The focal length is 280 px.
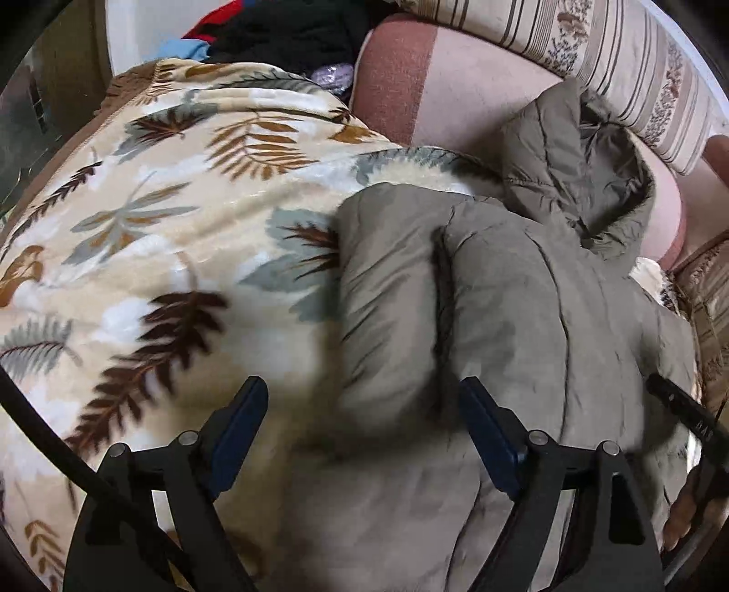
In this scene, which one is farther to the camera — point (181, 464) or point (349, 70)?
point (349, 70)

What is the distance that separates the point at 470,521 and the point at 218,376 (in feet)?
0.57

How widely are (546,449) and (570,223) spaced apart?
0.28 meters

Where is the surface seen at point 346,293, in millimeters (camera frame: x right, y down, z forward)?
(-9, -7, 156)

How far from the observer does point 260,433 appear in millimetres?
147

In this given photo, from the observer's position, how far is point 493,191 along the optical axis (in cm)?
29.2

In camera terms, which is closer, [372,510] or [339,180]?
[372,510]

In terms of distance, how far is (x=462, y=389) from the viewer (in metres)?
0.10

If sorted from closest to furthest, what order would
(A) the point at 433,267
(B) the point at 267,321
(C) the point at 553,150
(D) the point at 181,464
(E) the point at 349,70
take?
(D) the point at 181,464 < (A) the point at 433,267 < (B) the point at 267,321 < (C) the point at 553,150 < (E) the point at 349,70

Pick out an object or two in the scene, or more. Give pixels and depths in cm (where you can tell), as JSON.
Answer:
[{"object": "striped bolster", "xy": [614, 59]}, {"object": "khaki puffer jacket", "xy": [523, 318]}, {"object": "cream leaf-print blanket", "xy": [159, 227], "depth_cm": 19.8}]

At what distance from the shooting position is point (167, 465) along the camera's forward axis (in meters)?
0.05

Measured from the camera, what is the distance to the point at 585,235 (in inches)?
10.81

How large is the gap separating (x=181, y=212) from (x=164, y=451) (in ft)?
0.74

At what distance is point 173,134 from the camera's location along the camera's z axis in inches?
10.01

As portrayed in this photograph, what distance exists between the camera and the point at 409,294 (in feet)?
0.47

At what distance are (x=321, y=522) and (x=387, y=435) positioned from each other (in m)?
0.06

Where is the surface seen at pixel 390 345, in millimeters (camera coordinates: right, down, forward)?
(13, 19, 133)

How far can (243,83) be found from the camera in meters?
0.29
